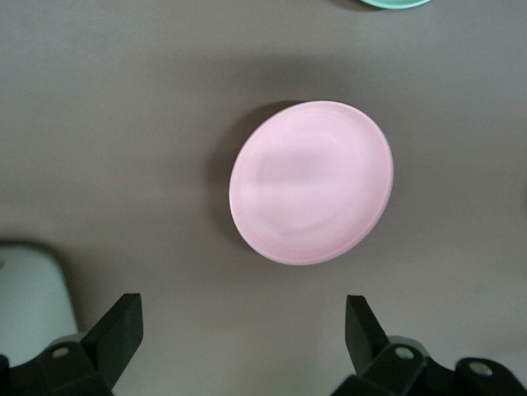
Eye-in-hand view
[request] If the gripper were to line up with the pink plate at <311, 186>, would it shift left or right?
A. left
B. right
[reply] B
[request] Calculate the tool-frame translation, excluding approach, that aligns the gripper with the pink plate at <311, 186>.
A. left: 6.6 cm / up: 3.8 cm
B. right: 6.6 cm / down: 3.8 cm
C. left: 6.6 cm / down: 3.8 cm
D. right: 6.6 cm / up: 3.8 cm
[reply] D
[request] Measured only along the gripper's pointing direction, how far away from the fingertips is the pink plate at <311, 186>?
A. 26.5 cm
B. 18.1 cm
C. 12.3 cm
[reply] A
